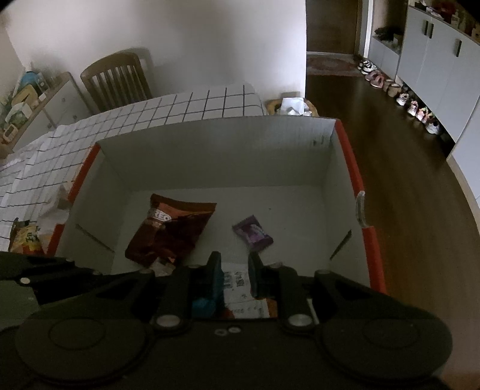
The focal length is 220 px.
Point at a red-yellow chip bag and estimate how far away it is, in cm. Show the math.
Location: (170, 230)
Edges: (145, 218), (195, 242)
Apparent size = sqrt((195 - 145)^2 + (242 - 218)^2) = 55 px
Real size: about 5.9 cm
Distance from the camera = focal length * real size / apparent size = 220 * 5.9 / 55 = 23.6 cm
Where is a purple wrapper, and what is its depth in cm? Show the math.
Location: (249, 229)
Edges: (242, 220), (264, 248)
Apparent size = sqrt((264 - 242)^2 + (248 - 220)^2) = 36 px
Real size: about 4.2 cm
Distance from the camera = focal length * real size / apparent size = 220 * 4.2 / 36 = 25.7 cm
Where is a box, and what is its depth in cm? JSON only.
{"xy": [289, 171], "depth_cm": 25.4}
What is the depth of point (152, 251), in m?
0.209
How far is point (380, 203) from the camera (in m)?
1.063
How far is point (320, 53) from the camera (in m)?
2.095
